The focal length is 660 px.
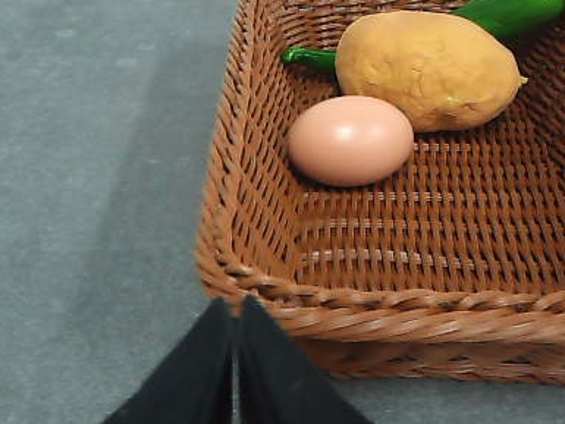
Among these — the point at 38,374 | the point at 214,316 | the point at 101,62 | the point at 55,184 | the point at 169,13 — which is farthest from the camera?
the point at 169,13

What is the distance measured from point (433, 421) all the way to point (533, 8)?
9.32 inches

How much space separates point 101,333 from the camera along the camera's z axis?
270mm

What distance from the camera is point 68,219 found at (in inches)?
12.88

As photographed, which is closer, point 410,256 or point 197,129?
point 410,256

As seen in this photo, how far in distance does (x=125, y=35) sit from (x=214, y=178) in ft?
0.97

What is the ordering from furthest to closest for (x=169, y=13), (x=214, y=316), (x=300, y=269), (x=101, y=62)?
1. (x=169, y=13)
2. (x=101, y=62)
3. (x=300, y=269)
4. (x=214, y=316)

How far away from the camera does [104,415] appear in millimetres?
241

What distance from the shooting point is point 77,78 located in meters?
0.45

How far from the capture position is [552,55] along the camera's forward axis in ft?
1.23

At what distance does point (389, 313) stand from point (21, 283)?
173mm

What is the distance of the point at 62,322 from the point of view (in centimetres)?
27.5

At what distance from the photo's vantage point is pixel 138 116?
15.97 inches

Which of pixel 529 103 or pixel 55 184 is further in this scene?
pixel 529 103

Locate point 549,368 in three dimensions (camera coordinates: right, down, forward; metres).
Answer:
(0.090, 0.053, 0.240)

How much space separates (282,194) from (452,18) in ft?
0.44

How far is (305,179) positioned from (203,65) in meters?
0.17

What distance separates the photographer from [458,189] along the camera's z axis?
0.33 metres

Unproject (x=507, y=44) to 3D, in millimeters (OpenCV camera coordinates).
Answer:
(130, -98, 391)

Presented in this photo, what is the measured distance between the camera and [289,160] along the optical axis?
32.4cm

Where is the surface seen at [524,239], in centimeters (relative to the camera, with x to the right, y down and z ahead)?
(10.4, 1.2, 29.9)

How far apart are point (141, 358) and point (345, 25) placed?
10.25 inches
